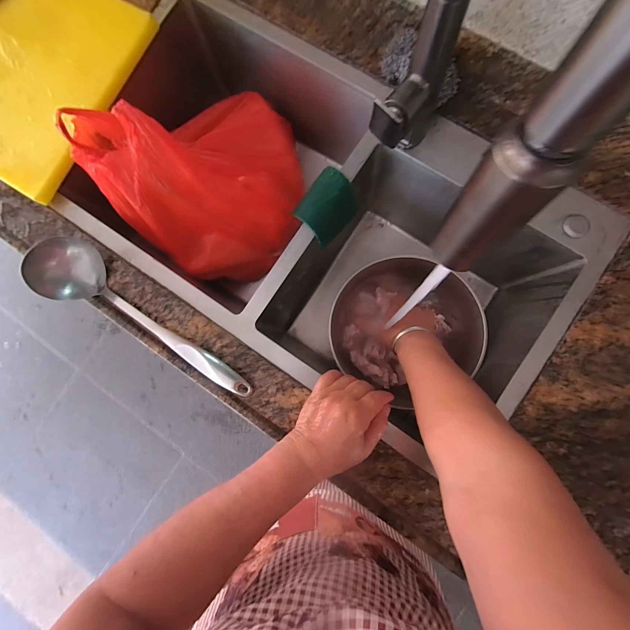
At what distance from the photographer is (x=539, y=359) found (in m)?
0.369

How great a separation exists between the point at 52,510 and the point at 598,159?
2.041 metres

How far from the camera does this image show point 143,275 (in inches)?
17.37

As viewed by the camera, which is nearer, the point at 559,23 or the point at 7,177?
the point at 559,23

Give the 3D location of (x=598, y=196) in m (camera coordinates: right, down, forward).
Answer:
(0.374, -0.156, 0.380)

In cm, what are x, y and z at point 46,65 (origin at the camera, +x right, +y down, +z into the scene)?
(-45.3, -42.0, 49.6)

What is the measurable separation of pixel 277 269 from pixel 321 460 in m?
0.256

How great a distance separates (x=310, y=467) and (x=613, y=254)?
0.464 m

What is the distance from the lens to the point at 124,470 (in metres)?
1.274

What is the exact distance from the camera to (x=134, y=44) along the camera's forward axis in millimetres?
473

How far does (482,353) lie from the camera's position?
46.4 cm

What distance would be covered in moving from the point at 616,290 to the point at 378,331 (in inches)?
12.31

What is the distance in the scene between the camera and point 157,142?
0.391 m

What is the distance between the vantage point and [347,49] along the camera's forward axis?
1.453 feet

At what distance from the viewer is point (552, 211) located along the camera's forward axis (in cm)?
38.4

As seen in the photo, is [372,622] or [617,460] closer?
[372,622]

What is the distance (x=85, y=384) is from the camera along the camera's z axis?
1397mm

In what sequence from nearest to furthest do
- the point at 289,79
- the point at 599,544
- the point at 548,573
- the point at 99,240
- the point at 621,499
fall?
the point at 548,573, the point at 599,544, the point at 621,499, the point at 99,240, the point at 289,79

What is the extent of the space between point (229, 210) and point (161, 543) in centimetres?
45.8

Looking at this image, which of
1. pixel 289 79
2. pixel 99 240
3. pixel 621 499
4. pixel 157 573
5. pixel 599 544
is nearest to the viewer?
pixel 599 544

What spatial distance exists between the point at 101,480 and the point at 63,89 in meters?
1.434

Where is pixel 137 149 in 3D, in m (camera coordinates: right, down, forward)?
(-0.232, -0.216, 0.383)

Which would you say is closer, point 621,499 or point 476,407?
point 476,407
